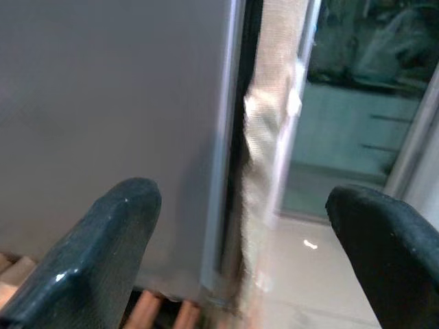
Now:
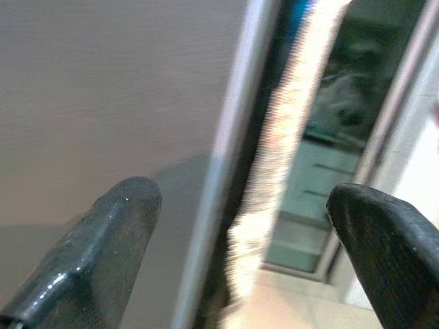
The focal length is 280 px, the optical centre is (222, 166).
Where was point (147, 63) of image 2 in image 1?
out of view
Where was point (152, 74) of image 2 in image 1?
out of view
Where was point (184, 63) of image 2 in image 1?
out of view
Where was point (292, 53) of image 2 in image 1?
out of view
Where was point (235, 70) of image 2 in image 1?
out of view
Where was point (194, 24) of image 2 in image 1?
out of view
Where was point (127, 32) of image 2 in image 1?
out of view
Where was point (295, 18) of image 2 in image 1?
out of view
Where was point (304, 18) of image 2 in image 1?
out of view
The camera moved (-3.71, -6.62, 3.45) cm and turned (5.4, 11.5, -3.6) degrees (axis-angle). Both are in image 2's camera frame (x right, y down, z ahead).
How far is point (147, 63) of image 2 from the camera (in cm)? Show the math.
Same point in image 1: out of view, so can't triangulate
Estimated depth ≈ 14.7 cm
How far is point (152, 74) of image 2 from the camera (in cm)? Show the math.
Same point in image 1: out of view, so can't triangulate
Estimated depth ≈ 14.9 cm
